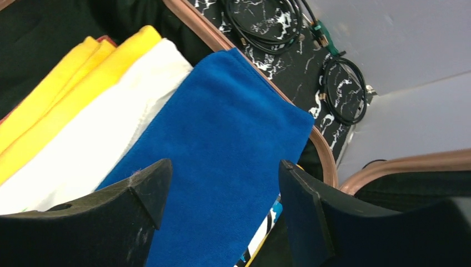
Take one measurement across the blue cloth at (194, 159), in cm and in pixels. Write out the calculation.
Physical size ≈ 14.5 cm
Edge pixels: (150, 124), (264, 216)
Apparent size = √((264 - 150)² + (216 - 124)²) = 146 px
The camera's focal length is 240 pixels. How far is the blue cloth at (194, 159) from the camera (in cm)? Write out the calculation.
Distance from the camera = focal length × physical size / apparent size = 240 × 14.5 / 146 = 23.8 cm
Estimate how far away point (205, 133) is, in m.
0.237
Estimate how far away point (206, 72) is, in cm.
23.4
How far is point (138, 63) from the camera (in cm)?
22.7
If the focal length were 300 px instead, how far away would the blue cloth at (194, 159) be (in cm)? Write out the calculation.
Distance from the camera = focal length × physical size / apparent size = 300 × 14.5 / 146 = 29.8 cm
